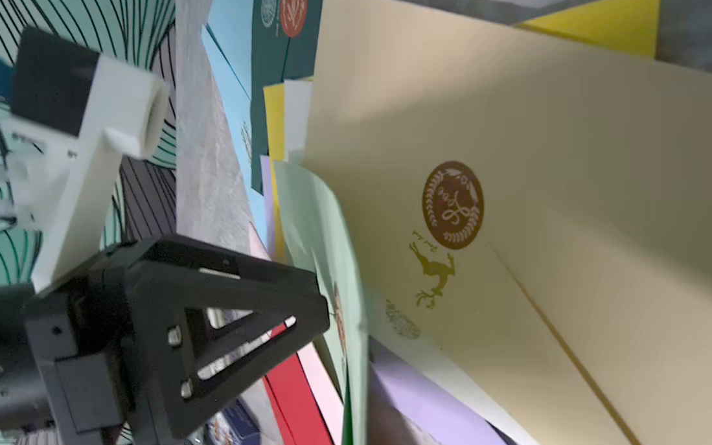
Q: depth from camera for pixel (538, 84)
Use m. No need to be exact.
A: 0.13 metres, roughly.
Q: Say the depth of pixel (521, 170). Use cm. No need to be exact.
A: I'd say 14 centimetres.
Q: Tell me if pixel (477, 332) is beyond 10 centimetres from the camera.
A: yes
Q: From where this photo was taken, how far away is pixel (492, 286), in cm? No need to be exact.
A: Roughly 15 centimetres from the viewpoint.
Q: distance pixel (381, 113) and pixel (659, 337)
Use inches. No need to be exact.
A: Close to 5 inches.
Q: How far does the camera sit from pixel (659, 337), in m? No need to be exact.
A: Roughly 0.11 metres.
